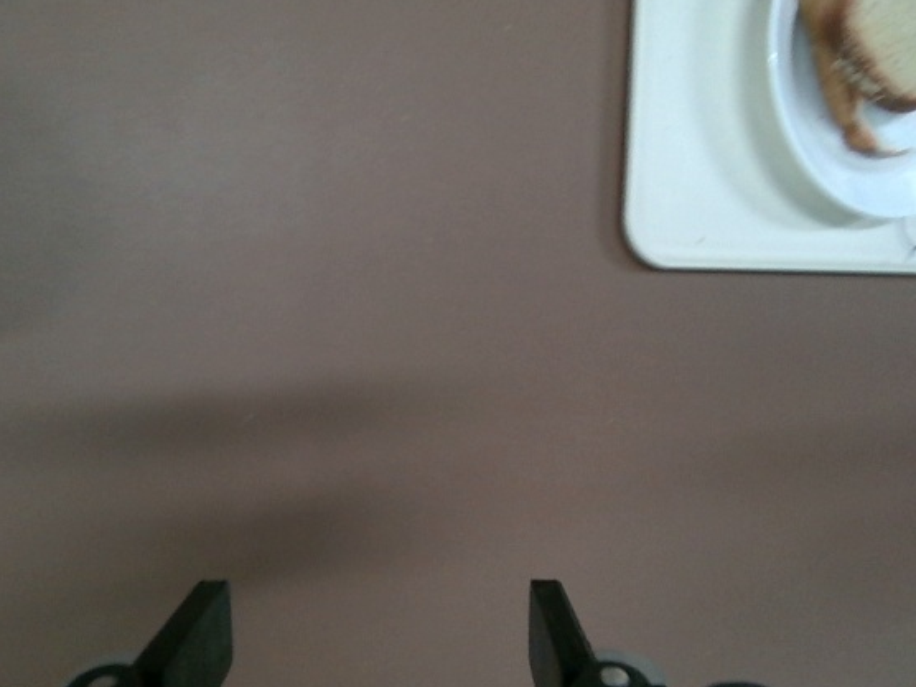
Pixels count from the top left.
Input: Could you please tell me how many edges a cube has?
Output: 12 edges
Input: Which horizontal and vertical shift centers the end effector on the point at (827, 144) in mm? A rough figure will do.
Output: Right 275 mm; up 182 mm
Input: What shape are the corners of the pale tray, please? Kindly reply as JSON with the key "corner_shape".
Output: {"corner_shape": "rounded"}
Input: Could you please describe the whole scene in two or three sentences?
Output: A plain brownish surface fills most of the view, with soft shadows across it. In the upper right corner, part of a pale tray holds a white dish with what looks like bread on it. Two dark gripper fingers reach in from the bottom edge.
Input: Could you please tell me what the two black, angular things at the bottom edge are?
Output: Gripper fingers
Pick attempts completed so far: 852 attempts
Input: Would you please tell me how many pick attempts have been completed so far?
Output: 852 attempts
